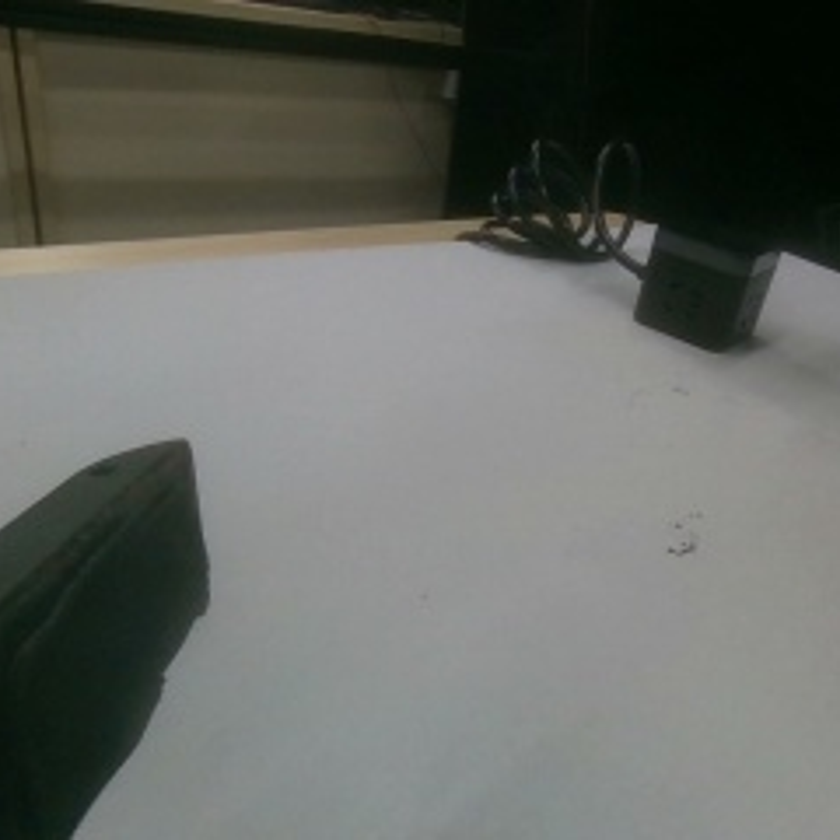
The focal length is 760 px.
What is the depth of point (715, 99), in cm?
100.1
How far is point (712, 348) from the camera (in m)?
0.43
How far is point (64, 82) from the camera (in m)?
1.27
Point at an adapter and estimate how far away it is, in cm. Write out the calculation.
Position in the image: (705, 292)
Edge pixels: (686, 338), (717, 245)
Span in pixels = sqrt((717 - 686)^2 + (338 - 245)^2) = 98 px
Actual span ≈ 5.4 cm
Depth = focal length * actual span / span in pixels = 760 * 5.4 / 98 = 41.9 cm
